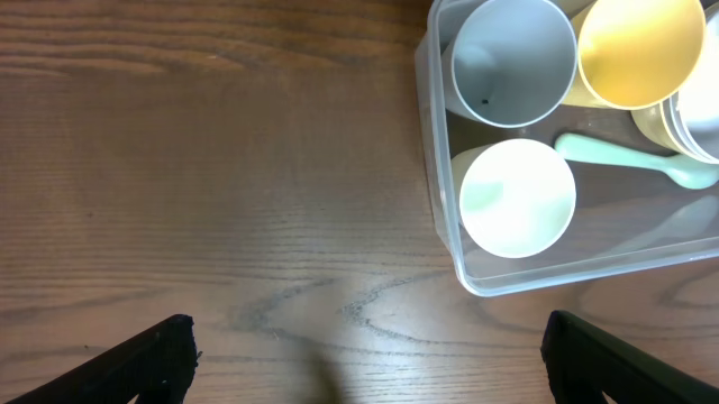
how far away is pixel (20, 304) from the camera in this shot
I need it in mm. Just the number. 312
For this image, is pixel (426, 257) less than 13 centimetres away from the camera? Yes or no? No
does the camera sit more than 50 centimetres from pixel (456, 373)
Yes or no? No
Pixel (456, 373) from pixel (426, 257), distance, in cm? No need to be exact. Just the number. 12
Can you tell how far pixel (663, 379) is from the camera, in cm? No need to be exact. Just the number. 6
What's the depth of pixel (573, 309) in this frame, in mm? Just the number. 348
